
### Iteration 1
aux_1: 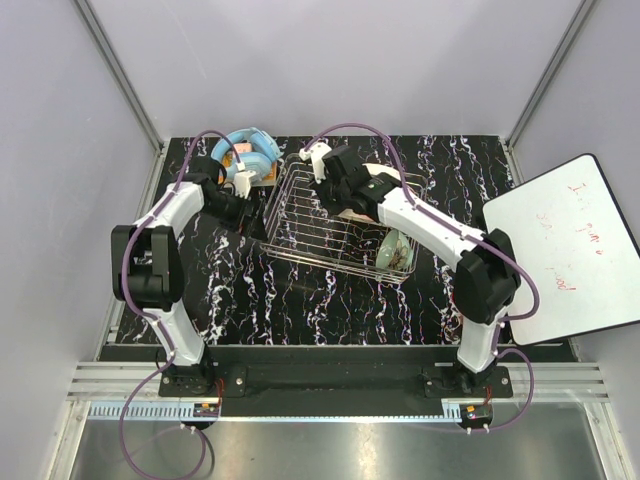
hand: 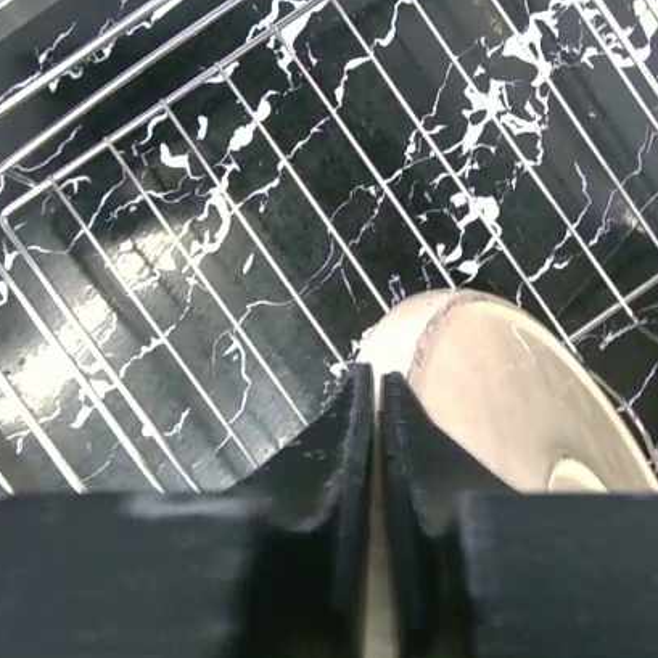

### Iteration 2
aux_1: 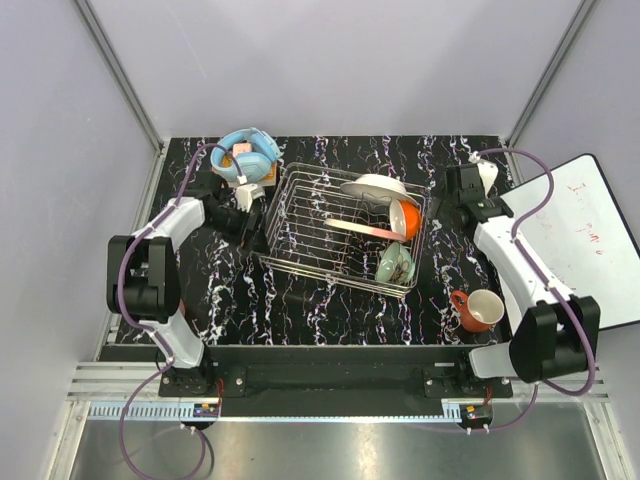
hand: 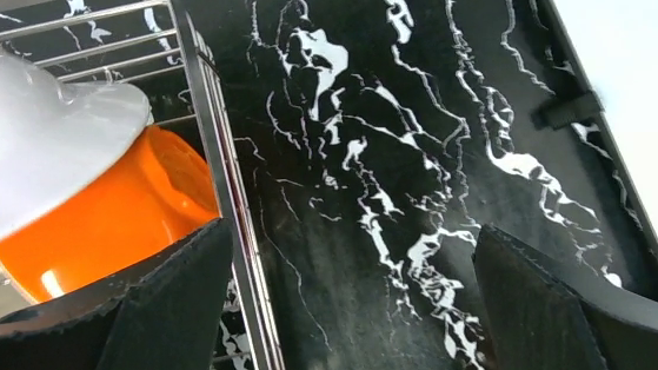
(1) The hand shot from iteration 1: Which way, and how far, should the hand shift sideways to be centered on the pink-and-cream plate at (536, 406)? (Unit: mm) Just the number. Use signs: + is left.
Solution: -54
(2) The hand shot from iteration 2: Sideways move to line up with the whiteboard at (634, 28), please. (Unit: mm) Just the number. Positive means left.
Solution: -143
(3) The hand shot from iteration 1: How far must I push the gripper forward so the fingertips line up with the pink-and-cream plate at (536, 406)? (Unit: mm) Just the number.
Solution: 29
